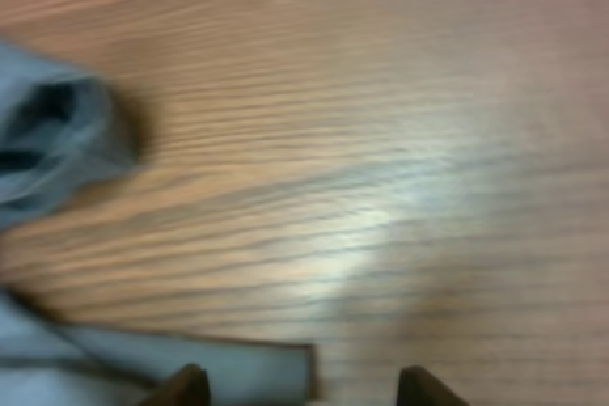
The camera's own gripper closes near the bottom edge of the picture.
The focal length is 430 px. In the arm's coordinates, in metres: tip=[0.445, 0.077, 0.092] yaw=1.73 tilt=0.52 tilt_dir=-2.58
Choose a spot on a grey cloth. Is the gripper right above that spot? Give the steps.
Grey cloth: at (12, 385)
Where the gripper would land: (348, 321)
Error right in the picture ≈ -0.166 m
Error up in the picture ≈ -0.038 m
Picture right, in the arm's axes = (cos(yaw), sin(yaw)) = (cos(1.73), sin(1.73)) = (-0.159, 0.987)
Picture up, in the arm's axes = (-sin(yaw), cos(yaw)) = (-0.987, -0.159)
Move = error right · picture right + error up · picture up = -0.166 · (-0.159, 0.987) + (-0.038) · (-0.987, -0.159) = (0.064, -0.158) m
Goal = tip + move = (0.445, 0.077) + (0.064, -0.158) = (0.509, -0.081) m
Distance to move = √(0.064² + (-0.158)²) = 0.170 m
Lined up (within 0.02 m)? 0.170 ≥ 0.02, so no
